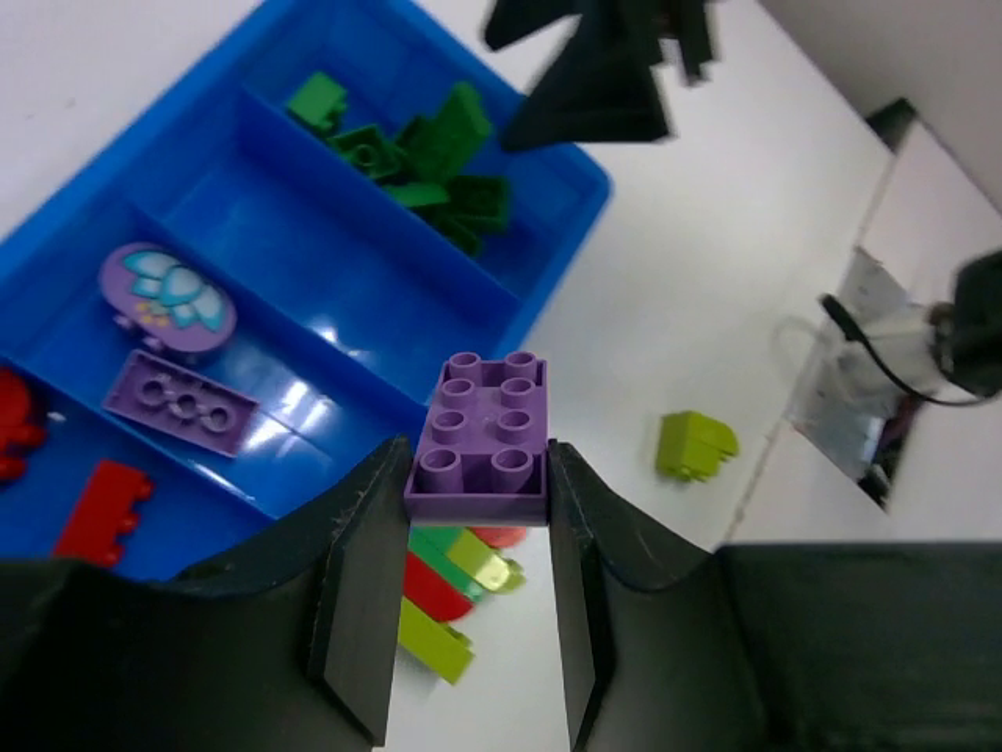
From the lens, the tray at [564, 180] is about 365 mm away.
The estimated width of the purple two-by-three brick at [479, 436] is 30 mm.
Between the flat purple brick at [187, 403] and the purple two-by-three brick at [479, 436], the one closer to the camera is the purple two-by-three brick.
distance from the flat purple brick at [187, 403] to the tray at [564, 180] is roughly 241 mm
